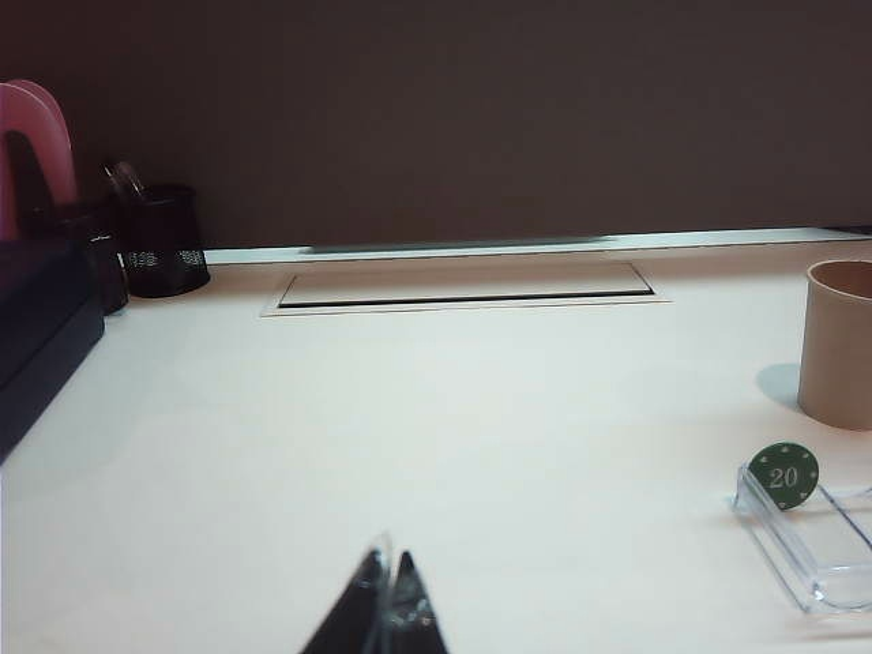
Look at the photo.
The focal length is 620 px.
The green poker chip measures 1.2in across.
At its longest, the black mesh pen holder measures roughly 4.8in.
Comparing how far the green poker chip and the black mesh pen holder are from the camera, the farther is the black mesh pen holder.
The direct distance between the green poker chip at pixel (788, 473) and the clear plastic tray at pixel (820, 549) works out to 1.5in.
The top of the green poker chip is 1.5in above the tabletop.
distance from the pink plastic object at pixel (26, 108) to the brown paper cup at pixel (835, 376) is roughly 28.9in
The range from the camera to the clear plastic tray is 12.0in.
